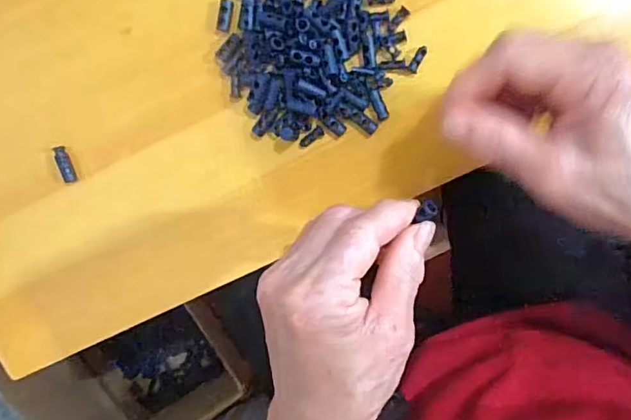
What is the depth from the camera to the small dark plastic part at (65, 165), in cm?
33.0
